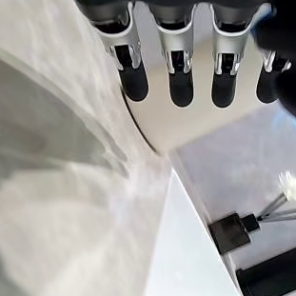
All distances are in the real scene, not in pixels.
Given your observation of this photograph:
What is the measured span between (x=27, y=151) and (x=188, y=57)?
0.09 m

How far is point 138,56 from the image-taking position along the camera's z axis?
0.526ft

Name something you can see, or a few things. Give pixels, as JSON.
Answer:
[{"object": "cup", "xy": [201, 126]}]

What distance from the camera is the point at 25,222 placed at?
15.2cm

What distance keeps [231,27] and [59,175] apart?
0.12 m

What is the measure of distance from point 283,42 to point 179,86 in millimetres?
128

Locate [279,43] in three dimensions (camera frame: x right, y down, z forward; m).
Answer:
(0.025, -0.020, 0.054)

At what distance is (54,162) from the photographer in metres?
0.18

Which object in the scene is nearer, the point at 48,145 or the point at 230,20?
the point at 230,20

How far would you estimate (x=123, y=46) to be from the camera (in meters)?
0.14

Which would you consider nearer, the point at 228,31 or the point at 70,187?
the point at 228,31

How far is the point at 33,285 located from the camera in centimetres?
15.3

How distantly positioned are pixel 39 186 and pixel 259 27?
0.14m

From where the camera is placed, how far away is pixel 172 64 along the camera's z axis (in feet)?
0.53

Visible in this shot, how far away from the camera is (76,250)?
19.0 centimetres

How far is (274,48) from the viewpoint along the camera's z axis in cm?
5.7

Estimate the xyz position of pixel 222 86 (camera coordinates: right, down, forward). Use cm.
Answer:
(4.5, -3.8, 17.8)
